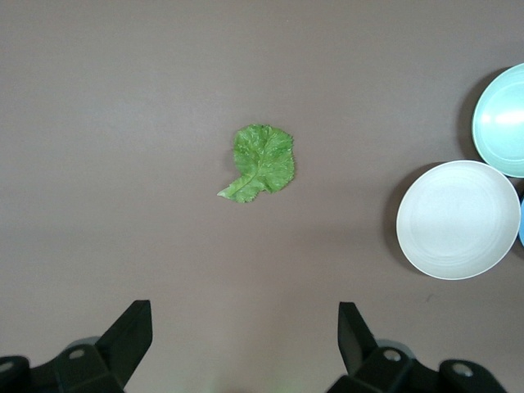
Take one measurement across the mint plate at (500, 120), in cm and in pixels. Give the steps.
Actual size ≈ 16.1 cm
Edge pixels: (497, 76), (497, 169)
Size in the image = 169 − 76 = 93 px
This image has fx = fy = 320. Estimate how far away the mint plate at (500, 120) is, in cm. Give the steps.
Distance from the camera = focal length × actual size ÷ size in the image = 320 × 16.1 ÷ 93 = 55.4 cm
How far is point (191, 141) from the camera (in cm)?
59.3
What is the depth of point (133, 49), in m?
0.568
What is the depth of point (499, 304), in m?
0.630
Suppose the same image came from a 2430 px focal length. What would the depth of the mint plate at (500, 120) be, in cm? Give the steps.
Distance from the camera = focal length × actual size ÷ size in the image = 2430 × 16.1 ÷ 93 = 420.7 cm
